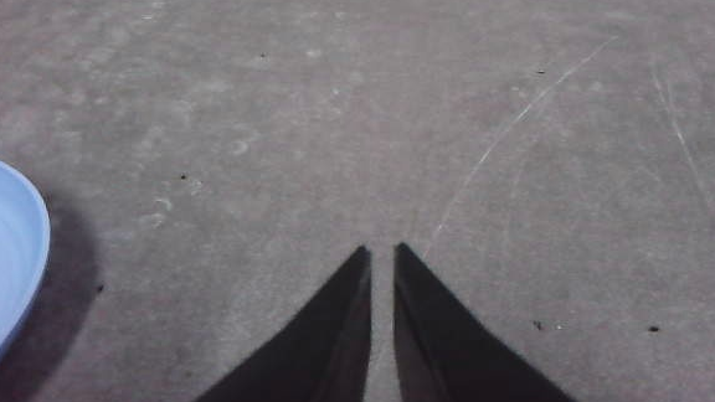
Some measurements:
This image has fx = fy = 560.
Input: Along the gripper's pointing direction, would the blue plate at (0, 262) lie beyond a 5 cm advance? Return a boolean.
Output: True
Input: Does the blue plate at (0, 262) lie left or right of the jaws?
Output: Easy: left.
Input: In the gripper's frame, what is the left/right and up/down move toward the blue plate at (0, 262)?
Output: You'd move 17.0 cm left and 7.4 cm down.
